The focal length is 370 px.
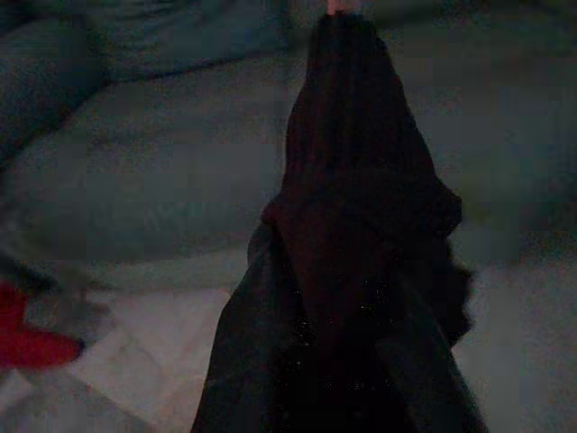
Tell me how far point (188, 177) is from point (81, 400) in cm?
64.4

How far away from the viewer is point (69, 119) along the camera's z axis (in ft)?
2.618

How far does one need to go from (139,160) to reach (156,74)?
38.8 cm

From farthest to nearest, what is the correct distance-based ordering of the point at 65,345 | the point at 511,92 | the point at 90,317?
the point at 90,317 → the point at 65,345 → the point at 511,92

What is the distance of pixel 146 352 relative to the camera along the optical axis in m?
0.861

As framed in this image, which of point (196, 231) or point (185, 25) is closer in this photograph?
point (196, 231)

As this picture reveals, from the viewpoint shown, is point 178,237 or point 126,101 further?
point 126,101

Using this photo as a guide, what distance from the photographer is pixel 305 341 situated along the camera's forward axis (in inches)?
2.31

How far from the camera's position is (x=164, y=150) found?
0.595 meters

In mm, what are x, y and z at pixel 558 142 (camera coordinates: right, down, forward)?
(347, -96, 469)

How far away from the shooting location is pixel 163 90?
79.6 centimetres

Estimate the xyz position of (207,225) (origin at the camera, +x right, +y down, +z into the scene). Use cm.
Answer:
(-12.9, 1.4, 57.5)

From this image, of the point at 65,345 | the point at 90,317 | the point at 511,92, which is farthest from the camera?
the point at 90,317

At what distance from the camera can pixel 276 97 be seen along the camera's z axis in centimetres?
63.0

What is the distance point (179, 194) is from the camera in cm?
55.9

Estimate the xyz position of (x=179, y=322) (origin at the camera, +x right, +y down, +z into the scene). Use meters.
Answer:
(-0.267, 0.253, 0.883)

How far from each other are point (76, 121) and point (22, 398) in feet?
2.217

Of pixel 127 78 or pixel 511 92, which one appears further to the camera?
pixel 127 78

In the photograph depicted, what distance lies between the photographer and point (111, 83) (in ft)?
2.977

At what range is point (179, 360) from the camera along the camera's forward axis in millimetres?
826

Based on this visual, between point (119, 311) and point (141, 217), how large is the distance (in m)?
0.493

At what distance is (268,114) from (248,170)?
0.378ft

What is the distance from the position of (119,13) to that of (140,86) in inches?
6.75
